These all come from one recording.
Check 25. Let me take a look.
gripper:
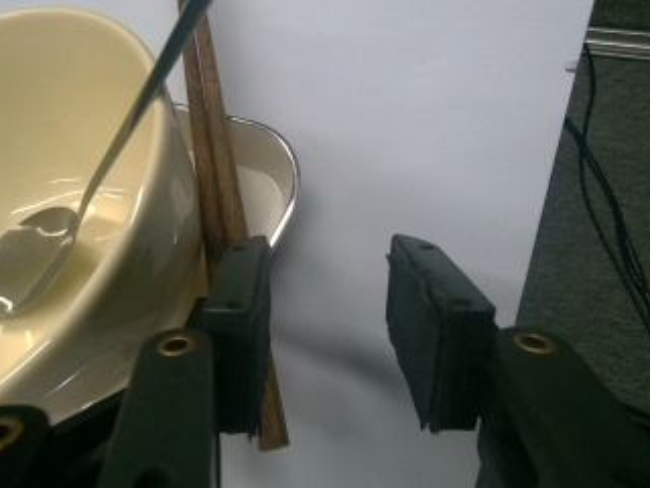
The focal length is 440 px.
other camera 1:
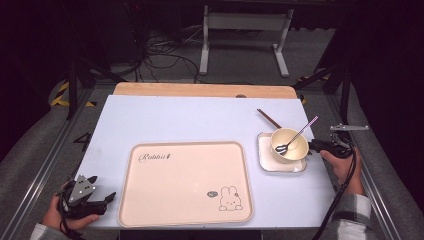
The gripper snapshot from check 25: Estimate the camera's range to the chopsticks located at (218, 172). 5.8 inches
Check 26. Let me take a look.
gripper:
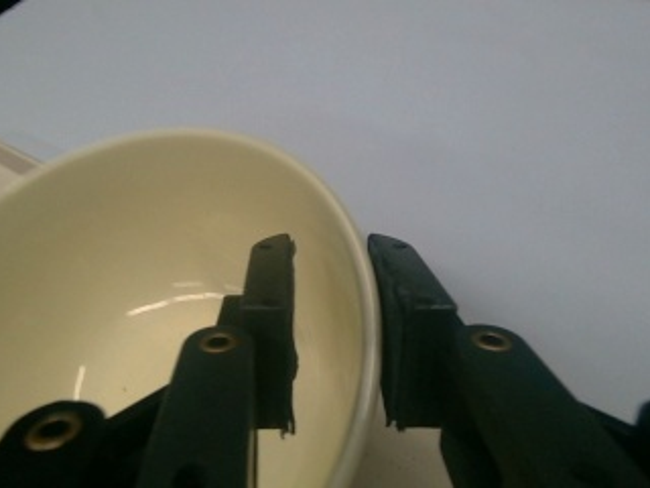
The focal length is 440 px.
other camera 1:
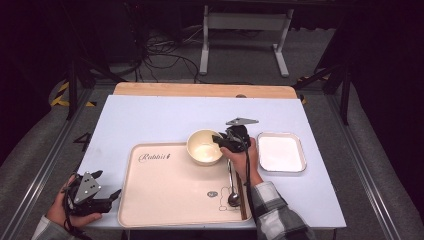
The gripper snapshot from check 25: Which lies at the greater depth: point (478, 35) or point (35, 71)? point (478, 35)
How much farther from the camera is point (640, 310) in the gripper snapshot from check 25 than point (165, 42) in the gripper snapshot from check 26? 19.0 inches
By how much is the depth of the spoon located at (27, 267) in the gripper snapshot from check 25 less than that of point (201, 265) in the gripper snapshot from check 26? 1.5 inches
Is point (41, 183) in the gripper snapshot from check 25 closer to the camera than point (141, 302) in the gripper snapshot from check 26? yes
